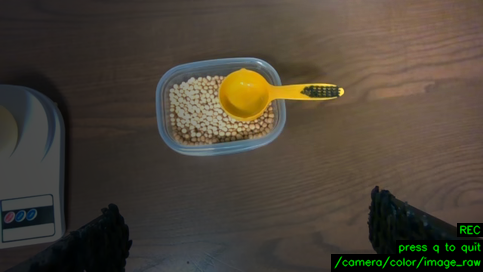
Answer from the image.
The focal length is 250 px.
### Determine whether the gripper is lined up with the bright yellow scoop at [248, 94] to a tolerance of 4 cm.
yep

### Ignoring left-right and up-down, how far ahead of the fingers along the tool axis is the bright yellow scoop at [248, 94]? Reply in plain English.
The forward distance from the fingertips along the tool axis to the bright yellow scoop at [248, 94] is 24.2 cm.

